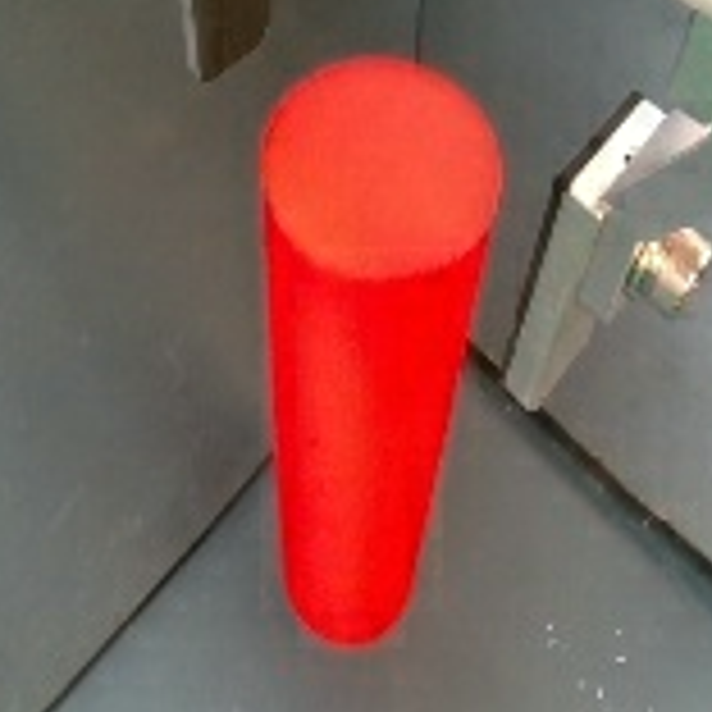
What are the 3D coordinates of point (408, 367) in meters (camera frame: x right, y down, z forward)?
(0.011, 0.002, 0.152)

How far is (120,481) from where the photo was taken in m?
0.24

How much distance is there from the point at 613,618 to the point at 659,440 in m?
0.05

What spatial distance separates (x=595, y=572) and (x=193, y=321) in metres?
0.16

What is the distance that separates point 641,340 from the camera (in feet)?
0.90

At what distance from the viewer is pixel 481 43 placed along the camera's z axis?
300mm

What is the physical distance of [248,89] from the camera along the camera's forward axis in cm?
26.6

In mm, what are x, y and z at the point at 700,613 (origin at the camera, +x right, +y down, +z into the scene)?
(126, 71, 268)

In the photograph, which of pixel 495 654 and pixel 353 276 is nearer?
pixel 353 276

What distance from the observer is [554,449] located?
296 mm

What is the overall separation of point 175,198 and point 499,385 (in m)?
0.15

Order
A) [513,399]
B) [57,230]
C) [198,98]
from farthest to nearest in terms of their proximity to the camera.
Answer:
[513,399] > [198,98] > [57,230]

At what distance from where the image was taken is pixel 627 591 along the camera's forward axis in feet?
0.89

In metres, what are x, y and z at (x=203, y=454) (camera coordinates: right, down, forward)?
(-0.056, 0.027, 0.260)

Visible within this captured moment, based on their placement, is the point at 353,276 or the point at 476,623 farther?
the point at 476,623

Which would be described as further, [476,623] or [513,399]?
[513,399]

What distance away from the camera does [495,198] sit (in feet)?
0.48

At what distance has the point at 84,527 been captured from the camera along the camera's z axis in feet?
0.77

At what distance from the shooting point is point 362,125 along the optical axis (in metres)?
0.15

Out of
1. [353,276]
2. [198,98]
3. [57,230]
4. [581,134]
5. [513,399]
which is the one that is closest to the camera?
[353,276]

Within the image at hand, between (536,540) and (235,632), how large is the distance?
0.380 ft

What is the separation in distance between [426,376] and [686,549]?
17.1 cm

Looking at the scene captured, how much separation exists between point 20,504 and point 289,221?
0.14 m
